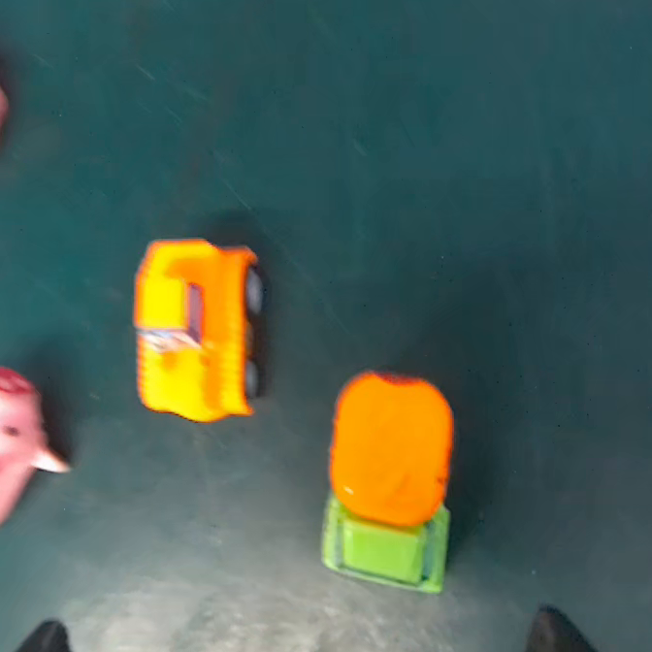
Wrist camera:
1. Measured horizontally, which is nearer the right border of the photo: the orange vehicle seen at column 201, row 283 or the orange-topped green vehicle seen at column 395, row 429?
the orange-topped green vehicle
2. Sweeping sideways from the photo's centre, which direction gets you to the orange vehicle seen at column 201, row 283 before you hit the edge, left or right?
left
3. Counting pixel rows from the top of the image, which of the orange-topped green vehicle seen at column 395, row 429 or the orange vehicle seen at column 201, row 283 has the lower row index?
the orange vehicle
